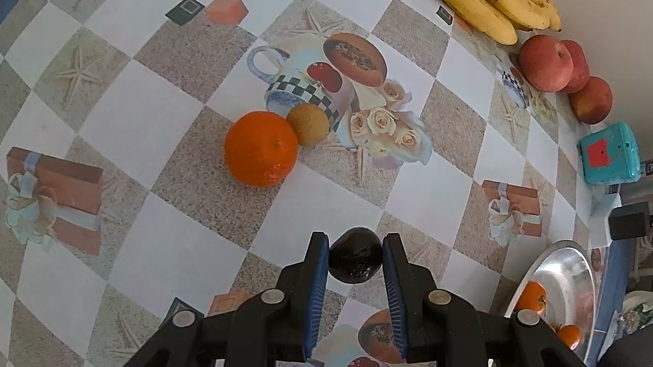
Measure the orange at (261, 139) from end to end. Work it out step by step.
Real span ≈ 3.8 cm
Opposite edges: (261, 111), (261, 186)
Span in pixels = 186 − 111 = 75 px
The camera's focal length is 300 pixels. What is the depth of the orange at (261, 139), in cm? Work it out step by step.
Distance from the camera = focal length × real span ÷ span in pixels = 300 × 3.8 ÷ 75 = 15.2 cm
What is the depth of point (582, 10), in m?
0.297
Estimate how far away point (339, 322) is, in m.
0.163
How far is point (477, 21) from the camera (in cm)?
27.4
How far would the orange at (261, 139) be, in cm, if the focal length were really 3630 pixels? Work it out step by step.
Distance from the camera = focal length × real span ÷ span in pixels = 3630 × 3.8 ÷ 75 = 183.9 cm
